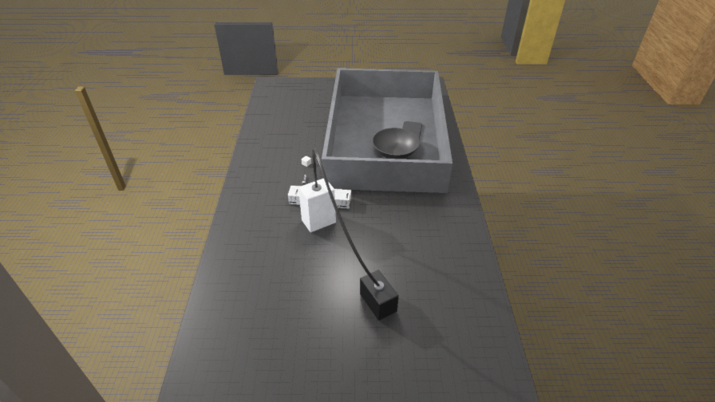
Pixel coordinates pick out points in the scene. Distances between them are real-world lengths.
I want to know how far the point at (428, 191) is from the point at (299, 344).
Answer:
2.2 feet.
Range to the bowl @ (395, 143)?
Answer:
5.7 feet.
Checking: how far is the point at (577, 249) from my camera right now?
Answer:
8.3 feet.
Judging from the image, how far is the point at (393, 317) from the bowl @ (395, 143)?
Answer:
2.4 feet.
